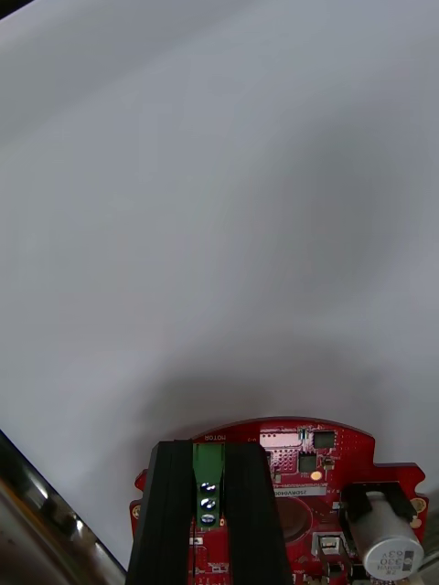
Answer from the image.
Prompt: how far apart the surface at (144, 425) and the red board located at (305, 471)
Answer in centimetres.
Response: 5.4 centimetres

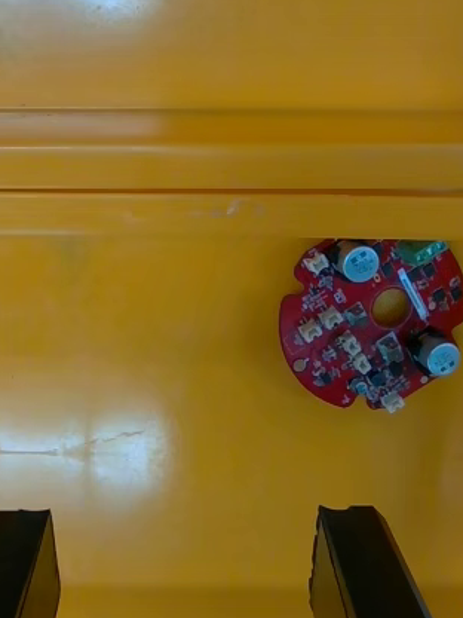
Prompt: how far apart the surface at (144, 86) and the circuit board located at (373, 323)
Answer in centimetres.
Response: 14.6 centimetres

